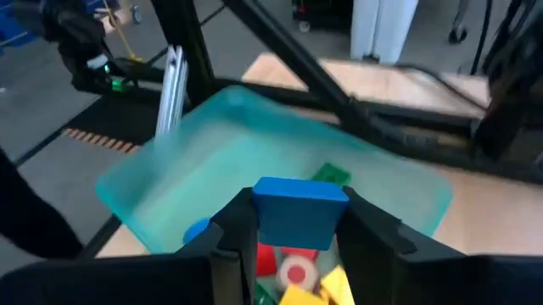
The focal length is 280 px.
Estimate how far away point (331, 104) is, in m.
0.292
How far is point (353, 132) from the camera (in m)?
0.305
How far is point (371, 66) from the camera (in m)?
0.452
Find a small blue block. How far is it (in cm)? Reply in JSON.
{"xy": [300, 206], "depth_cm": 9.2}
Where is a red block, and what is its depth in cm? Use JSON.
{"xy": [266, 265], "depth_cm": 23.6}
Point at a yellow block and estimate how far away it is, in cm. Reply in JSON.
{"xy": [334, 283], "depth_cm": 20.1}
